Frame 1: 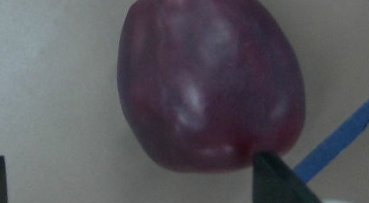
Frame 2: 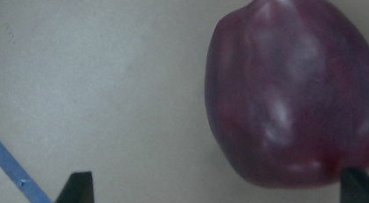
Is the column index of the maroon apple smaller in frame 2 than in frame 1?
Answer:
No
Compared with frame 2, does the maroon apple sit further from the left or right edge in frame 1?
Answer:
Right
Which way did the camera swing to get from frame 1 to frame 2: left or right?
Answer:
Left
